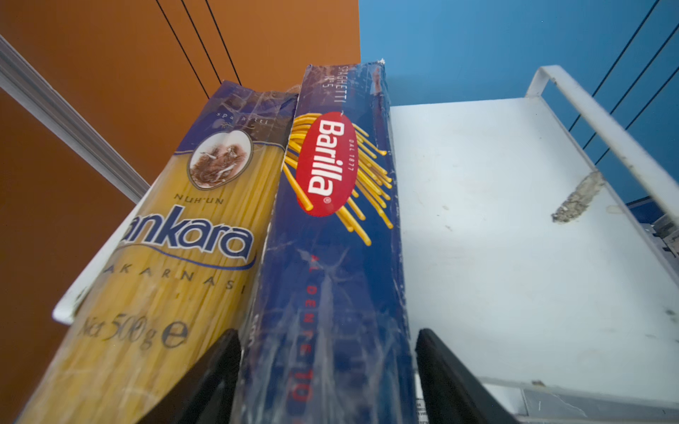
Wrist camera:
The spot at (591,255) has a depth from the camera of 120 mm.
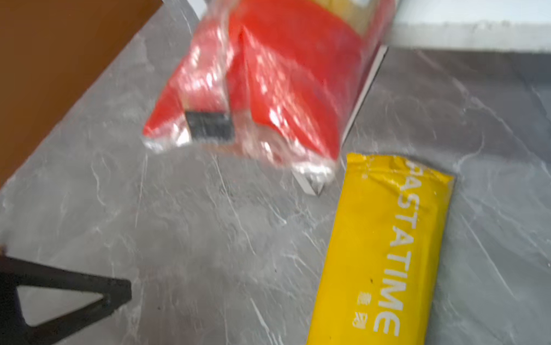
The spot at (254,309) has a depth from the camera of 294 mm.
